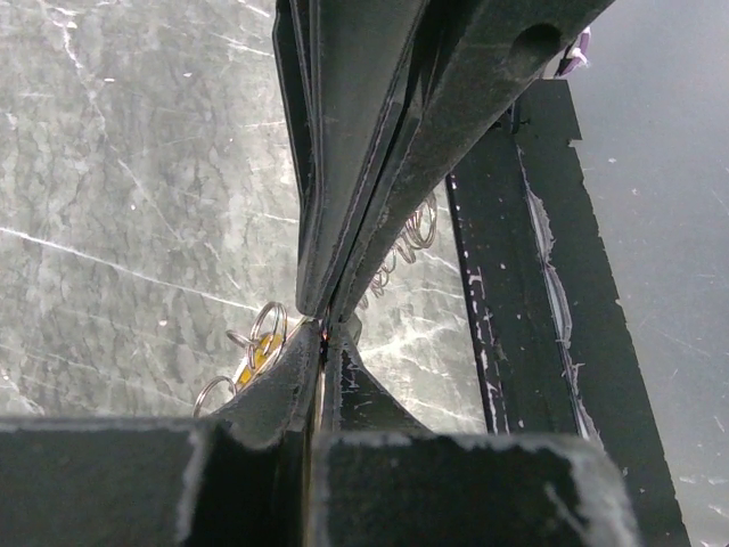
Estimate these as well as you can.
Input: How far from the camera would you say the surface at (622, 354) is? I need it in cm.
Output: 36.7 cm.
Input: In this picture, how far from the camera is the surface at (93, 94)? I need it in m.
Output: 0.412 m.
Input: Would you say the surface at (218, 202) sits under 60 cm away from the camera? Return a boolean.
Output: True
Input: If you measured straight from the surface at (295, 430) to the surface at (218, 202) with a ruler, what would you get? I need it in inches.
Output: 13.4 in.
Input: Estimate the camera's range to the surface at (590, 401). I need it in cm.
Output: 35.3 cm.
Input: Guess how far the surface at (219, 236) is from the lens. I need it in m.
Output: 0.376 m.
